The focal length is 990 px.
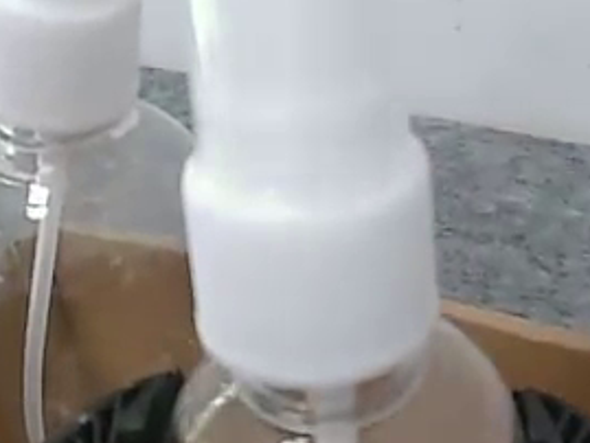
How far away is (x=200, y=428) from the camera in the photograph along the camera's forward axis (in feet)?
0.365

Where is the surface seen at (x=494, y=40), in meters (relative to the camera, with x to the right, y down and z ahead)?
(0.065, -0.059, 0.319)

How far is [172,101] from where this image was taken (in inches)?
14.03

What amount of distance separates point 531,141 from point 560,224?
4.5cm

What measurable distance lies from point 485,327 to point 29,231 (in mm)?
81

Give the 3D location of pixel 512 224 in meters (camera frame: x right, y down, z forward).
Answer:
(0.065, 0.001, 0.294)

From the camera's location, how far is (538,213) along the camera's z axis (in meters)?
0.298

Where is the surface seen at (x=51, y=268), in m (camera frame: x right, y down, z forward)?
(-0.040, 0.008, 0.164)

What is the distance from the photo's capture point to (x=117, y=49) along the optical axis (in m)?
0.136

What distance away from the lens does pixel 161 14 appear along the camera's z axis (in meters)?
0.365

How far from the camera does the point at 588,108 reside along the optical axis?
0.320 metres

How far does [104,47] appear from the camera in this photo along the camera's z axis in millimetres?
134

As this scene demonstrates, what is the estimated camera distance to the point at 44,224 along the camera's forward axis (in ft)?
0.513

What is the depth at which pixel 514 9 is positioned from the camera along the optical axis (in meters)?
0.309
